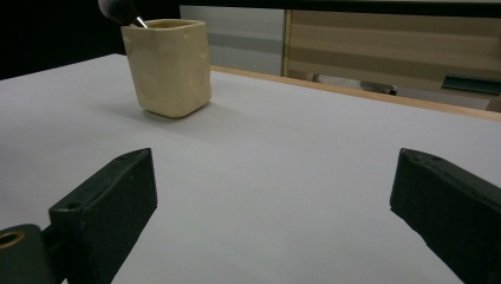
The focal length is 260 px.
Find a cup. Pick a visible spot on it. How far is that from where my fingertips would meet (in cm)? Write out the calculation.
Where the fingertips would meet: at (270, 156), depth ≈ 11.2 cm
Cup: at (168, 46), depth ≈ 28.1 cm
Forward = object depth - fingertip depth = 28.1 - 11.2 = 16.9 cm
Right of the fingertips ≈ -9.8 cm
Down from the fingertips ≈ -11.1 cm
Straight-line distance = sqrt(forward^2 + right^2 + down^2) = sqrt(16.9^2 + (-9.8)^2 + (-11.1)^2) = 22.5 cm
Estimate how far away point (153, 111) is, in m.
0.341
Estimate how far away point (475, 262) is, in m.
0.063
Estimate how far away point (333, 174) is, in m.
0.236
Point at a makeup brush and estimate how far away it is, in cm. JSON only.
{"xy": [128, 14], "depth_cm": 30.0}
